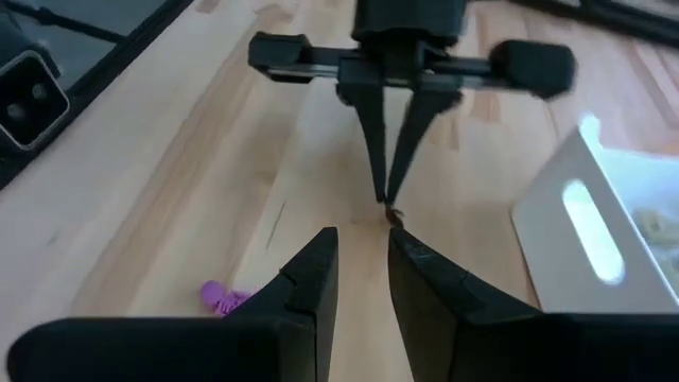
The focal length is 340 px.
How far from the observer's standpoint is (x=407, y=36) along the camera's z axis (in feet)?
0.604

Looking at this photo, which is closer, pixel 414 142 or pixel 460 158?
pixel 414 142

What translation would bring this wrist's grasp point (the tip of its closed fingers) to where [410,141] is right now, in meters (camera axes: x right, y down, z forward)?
(0.033, -0.048, 0.101)

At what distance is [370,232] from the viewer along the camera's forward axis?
0.223 meters

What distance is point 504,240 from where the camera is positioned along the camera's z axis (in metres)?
0.240

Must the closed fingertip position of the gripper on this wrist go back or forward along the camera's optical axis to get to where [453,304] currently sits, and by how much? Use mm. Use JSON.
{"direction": "back", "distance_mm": 45}

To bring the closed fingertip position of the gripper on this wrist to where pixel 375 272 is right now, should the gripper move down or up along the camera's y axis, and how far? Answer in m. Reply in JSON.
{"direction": "down", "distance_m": 0.031}

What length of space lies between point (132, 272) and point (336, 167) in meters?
0.141

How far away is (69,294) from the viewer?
170 mm

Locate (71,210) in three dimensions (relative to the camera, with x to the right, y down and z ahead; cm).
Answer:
(-15.0, 1.2, 19.4)

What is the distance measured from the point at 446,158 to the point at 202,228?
188 millimetres

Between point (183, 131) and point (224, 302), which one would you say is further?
point (183, 131)

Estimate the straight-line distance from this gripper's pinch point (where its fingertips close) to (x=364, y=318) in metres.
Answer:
0.097

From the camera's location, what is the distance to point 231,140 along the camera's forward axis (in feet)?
0.804

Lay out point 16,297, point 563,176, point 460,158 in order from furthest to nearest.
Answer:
point 460,158 > point 563,176 > point 16,297

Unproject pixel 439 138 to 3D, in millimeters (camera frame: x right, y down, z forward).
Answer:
(85, -43, 288)

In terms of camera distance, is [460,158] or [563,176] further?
[460,158]

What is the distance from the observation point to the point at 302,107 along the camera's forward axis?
0.279 meters

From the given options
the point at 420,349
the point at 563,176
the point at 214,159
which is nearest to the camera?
the point at 420,349

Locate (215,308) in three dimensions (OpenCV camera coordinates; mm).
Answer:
(-61, 60, 174)

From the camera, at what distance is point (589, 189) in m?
0.181

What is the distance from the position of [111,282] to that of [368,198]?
0.156 m

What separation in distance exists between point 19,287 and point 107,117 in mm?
119

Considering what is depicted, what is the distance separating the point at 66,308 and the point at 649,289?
0.266 meters

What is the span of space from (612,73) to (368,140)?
1.289 feet

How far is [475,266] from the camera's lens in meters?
0.223

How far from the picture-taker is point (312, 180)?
239mm
